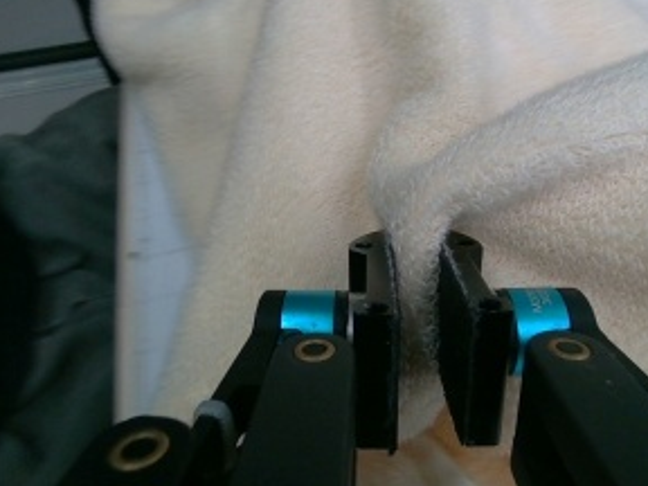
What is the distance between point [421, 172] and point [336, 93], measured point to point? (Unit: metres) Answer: 0.065 metres.
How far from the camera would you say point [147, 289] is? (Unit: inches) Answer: 7.3 inches.
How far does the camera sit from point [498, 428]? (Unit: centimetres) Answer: 8.0 centimetres.
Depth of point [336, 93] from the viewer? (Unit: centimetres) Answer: 17.3 centimetres.
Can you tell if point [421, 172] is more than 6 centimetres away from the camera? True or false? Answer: True.
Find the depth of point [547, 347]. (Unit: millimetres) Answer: 67 millimetres.
